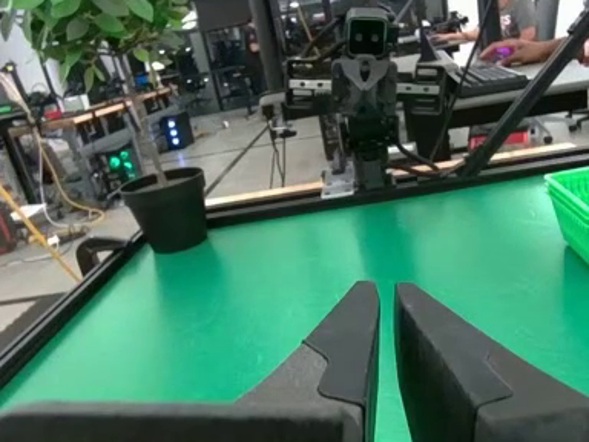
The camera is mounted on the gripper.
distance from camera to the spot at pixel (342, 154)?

About 0.803m.

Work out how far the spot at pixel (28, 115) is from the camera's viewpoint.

About 3.746m.

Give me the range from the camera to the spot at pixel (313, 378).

About 0.064m.

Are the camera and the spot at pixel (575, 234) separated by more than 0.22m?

Yes.

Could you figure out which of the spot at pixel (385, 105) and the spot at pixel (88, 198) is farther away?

The spot at pixel (88, 198).

